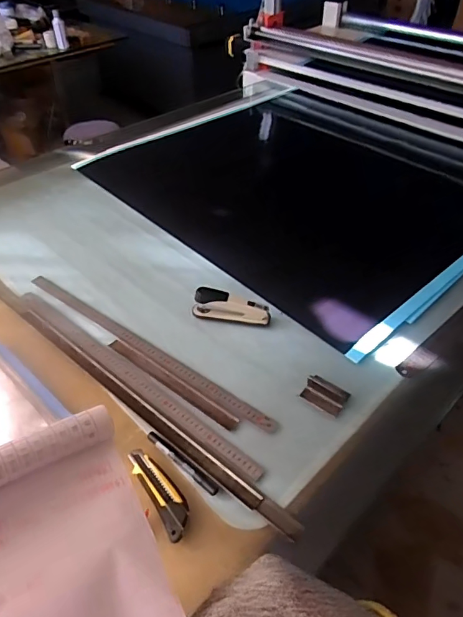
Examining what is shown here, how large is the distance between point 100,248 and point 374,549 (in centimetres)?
108.7

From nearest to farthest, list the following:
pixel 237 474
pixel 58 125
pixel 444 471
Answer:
1. pixel 237 474
2. pixel 444 471
3. pixel 58 125

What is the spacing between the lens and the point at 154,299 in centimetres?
91.9

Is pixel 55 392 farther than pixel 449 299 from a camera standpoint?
No

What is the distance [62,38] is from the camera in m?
2.234

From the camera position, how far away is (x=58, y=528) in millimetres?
226

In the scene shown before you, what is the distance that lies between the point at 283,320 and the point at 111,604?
2.296 ft

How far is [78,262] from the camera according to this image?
1.005 metres

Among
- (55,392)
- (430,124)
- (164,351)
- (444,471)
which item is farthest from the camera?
(430,124)

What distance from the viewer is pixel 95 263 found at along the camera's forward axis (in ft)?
3.301

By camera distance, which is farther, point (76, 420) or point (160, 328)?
point (160, 328)

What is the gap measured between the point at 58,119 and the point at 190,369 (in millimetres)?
2206

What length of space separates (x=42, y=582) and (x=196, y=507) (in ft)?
1.475

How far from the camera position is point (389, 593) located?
122.9cm

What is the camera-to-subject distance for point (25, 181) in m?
1.302

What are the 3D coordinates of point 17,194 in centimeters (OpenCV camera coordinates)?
(-58.1, -31.1, 125.1)

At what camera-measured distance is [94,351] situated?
828 mm

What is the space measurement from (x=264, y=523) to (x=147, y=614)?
16.78 inches

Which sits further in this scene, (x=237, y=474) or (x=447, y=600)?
(x=447, y=600)

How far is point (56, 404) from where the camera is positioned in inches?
29.14

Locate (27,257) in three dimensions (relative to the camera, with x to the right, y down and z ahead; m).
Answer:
(-0.450, -0.112, 1.014)

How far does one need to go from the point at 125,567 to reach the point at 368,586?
126.1cm

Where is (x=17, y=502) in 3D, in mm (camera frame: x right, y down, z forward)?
(-106, 96, 229)
